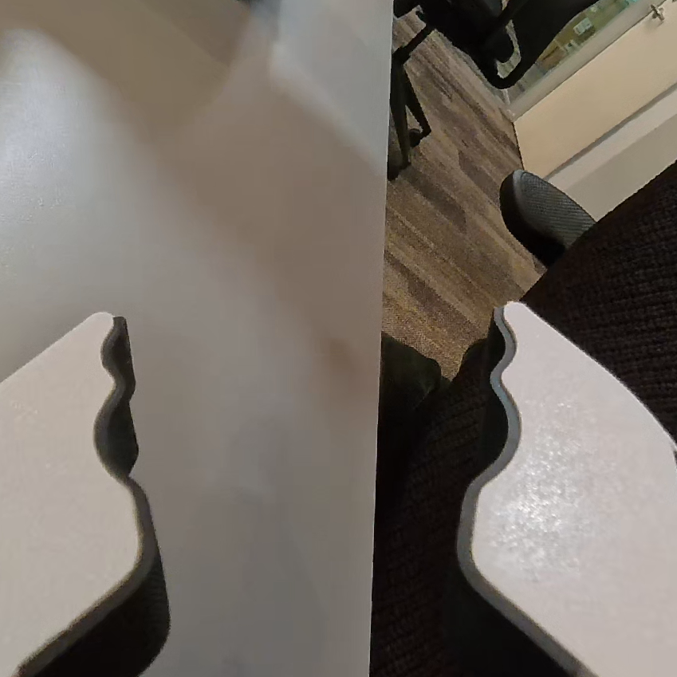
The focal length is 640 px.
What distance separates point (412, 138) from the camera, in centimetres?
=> around 251.2 cm
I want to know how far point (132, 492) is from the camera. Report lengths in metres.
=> around 0.081 m
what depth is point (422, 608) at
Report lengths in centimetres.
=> around 23.1 cm
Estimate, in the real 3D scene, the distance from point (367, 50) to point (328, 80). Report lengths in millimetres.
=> around 99 mm
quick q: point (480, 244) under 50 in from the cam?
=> no
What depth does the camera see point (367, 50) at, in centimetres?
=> around 46.0 cm
